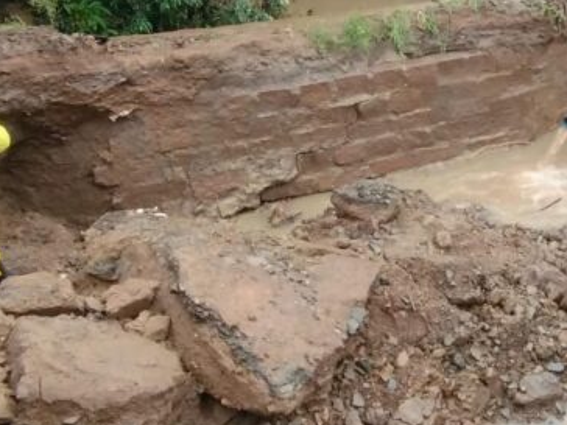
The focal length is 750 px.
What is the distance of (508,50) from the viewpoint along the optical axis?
21.4ft

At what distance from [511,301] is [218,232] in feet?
5.48

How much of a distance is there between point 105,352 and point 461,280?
2.05 metres

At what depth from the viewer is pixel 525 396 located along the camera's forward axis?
3846 mm

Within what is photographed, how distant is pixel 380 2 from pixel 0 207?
4869mm

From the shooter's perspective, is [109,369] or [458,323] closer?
[109,369]

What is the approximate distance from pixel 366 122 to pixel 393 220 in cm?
144

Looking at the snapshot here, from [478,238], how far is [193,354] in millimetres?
2128

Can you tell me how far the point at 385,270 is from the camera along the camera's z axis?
4046 mm

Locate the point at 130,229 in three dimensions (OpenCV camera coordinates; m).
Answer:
(-0.93, 0.10, 4.58)

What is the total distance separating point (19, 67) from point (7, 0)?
2.29 meters

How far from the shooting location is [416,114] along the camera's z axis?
632cm

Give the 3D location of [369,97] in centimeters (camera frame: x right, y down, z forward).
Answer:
(70, -93, 605)

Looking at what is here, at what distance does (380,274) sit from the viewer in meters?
3.97

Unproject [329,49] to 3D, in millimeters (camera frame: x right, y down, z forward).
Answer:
(360, -1281, 5842)

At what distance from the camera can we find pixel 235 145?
5.74 metres

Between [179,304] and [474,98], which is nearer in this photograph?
[179,304]

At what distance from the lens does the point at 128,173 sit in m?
5.49

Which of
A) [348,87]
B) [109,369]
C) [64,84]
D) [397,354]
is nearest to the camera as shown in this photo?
[109,369]

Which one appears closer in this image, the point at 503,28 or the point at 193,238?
the point at 193,238

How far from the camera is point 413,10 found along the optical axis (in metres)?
6.17

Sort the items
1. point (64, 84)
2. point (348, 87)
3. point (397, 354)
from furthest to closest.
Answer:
point (348, 87), point (64, 84), point (397, 354)

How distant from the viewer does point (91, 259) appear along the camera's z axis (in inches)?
161
